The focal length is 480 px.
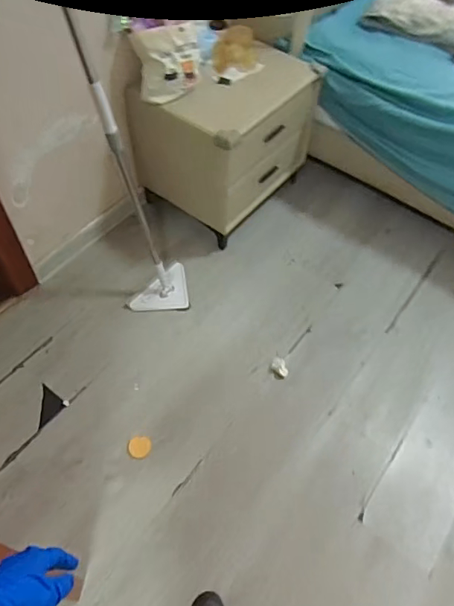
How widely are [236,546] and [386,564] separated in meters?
0.359

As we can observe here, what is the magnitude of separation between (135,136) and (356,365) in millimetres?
966

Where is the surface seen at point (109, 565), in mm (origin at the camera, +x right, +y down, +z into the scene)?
(-272, 606, 1103)

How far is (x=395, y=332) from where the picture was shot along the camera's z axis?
4.796ft

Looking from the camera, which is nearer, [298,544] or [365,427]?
[298,544]

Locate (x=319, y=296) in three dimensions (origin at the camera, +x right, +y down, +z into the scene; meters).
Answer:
(0.299, -0.020, 1.541)

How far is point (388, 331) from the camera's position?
146.5 cm

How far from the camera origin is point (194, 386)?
1322 mm

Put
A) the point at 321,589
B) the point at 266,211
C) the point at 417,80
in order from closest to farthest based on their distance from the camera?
the point at 321,589
the point at 417,80
the point at 266,211

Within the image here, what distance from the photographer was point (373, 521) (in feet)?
3.851

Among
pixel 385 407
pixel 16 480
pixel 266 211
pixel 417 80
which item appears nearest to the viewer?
pixel 16 480

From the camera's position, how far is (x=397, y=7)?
4.759 ft

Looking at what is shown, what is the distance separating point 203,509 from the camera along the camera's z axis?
1.164 meters

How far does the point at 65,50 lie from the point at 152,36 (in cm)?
24.1

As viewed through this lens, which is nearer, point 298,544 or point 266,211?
point 298,544

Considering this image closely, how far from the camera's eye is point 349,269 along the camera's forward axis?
158.0 cm

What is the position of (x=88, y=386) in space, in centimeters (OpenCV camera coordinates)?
(-39.6, 23.7, 136.2)

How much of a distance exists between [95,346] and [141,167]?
1.963 ft

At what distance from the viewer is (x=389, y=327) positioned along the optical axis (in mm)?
1471

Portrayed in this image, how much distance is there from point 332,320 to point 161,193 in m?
0.697

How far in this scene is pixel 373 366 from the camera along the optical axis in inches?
55.58

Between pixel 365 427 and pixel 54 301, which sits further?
pixel 54 301

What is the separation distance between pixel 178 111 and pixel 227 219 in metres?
0.356
